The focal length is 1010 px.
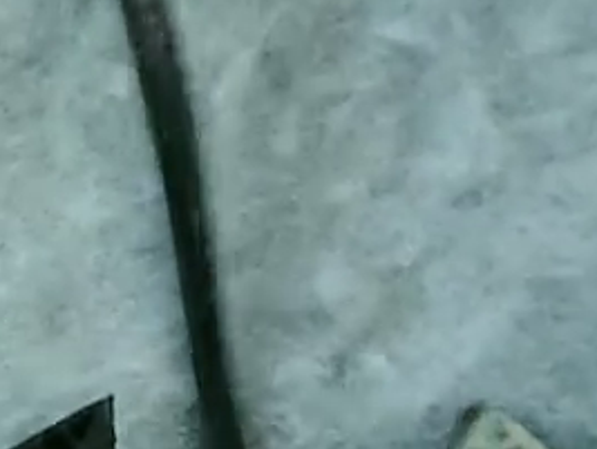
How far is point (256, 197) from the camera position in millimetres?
115

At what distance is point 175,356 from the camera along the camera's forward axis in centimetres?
11.9

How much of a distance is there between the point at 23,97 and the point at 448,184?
0.159 feet

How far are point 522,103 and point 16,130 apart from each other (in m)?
0.055

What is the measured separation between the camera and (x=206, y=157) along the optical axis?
0.114 m

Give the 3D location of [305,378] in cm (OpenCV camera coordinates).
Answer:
(0.1, 1.8, 12.0)

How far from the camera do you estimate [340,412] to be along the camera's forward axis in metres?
0.121

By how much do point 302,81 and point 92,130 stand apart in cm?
2.4

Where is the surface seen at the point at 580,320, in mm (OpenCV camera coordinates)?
(31, 11, 118)

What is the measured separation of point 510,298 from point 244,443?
0.115ft

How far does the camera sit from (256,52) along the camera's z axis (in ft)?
0.365

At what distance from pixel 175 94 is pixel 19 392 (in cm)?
4.2

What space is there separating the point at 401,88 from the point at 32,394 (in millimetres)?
57

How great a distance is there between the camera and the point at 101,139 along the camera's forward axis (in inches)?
4.47

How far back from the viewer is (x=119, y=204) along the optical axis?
11.5 cm

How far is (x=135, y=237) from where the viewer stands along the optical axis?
116 mm

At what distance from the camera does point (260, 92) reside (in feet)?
0.368

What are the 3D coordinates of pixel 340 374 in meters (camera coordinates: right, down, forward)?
(0.005, 0.017, 0.120)
